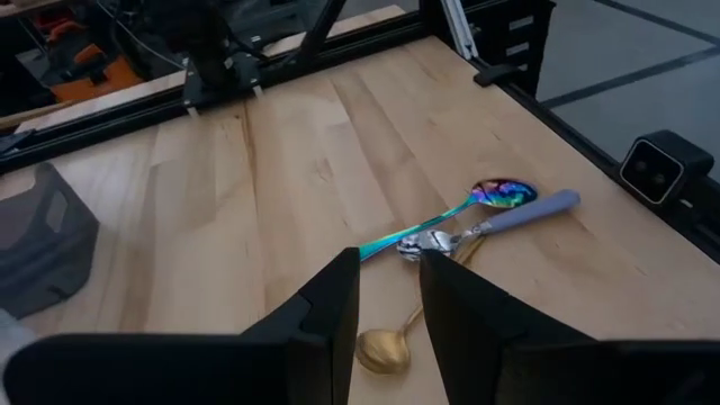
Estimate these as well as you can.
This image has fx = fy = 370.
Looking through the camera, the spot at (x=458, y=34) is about 21.1 in away.
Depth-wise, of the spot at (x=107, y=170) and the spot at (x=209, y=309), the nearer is the spot at (x=209, y=309).
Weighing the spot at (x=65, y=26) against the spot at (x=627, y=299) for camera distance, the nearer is the spot at (x=627, y=299).
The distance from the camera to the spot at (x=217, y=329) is 12.0 in.
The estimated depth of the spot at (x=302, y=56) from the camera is 22.5 in.
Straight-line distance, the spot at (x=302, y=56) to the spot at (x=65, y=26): 92.2 in.
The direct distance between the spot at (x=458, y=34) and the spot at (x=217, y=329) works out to 19.7 in.
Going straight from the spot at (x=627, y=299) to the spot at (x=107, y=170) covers 24.3 in.
